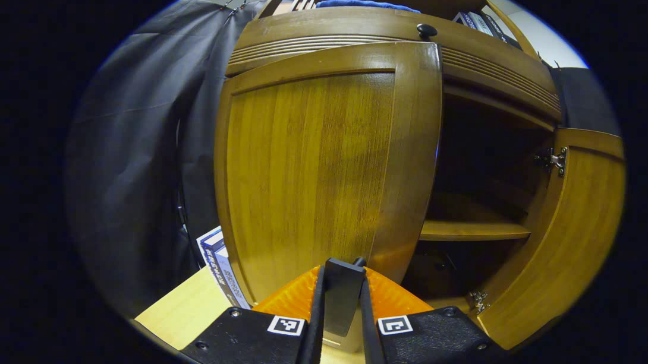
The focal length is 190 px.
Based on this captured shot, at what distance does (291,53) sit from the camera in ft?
0.59

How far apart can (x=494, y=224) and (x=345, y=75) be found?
0.32m

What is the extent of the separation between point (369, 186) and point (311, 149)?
2.41 inches

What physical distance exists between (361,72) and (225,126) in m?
0.18

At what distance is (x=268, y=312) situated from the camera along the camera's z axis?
7.5cm

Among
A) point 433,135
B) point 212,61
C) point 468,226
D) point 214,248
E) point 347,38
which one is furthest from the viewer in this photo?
point 212,61

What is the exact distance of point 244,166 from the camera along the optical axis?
0.21 metres

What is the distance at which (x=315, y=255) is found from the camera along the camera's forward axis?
0.18 m

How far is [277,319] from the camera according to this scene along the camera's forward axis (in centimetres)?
6.3

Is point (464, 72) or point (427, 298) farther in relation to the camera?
point (427, 298)

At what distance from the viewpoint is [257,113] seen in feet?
0.61

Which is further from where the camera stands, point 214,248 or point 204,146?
point 204,146

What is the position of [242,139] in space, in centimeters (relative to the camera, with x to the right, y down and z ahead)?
(-9.5, -5.5, 20.2)

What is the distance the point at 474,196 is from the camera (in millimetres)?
372

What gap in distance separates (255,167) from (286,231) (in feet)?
0.28

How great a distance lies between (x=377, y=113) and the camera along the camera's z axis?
5.07 inches

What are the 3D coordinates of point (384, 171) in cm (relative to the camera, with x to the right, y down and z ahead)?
(4.4, -0.9, 13.4)
